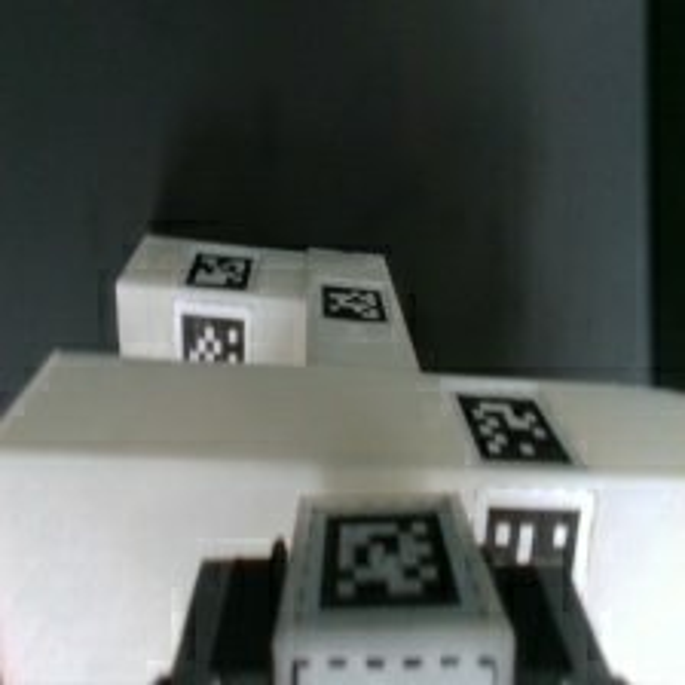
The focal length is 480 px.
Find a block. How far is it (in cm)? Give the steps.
Location: (185, 301)
Edges: (117, 299), (304, 299)
Size in the image = 304 - 117 = 187 px
Actual size ≈ 5.6 cm
Distance = focal length · actual size / size in the image = 480 · 5.6 / 187 = 14.4 cm
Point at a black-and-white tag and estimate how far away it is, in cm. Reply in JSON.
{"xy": [503, 429], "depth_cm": 10.7}
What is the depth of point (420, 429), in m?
0.103
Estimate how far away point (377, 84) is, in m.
0.175
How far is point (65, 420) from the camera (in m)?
0.094
